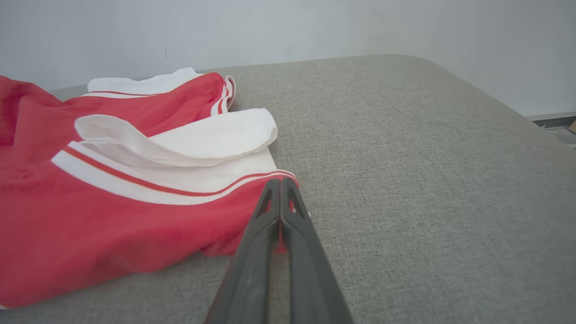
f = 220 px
further back: the spot at pixel [330, 71] or the spot at pixel [501, 167]: The spot at pixel [330, 71].
real distance the spot at pixel [66, 114] to the spot at pixel [191, 170]: 16 cm.
est. distance the spot at pixel [501, 167] to the spot at pixel [509, 301]: 11 cm.
distance camera to the spot at pixel [130, 58]: 45 cm.
farther object (the spot at pixel [509, 301] | the spot at pixel [191, 170]): The spot at pixel [191, 170].
distance between the spot at pixel [456, 51] and the spot at pixel [330, 71]: 46 cm.
depth order the spot at pixel [456, 51] vs the spot at pixel [66, 114] - farther: The spot at pixel [456, 51].
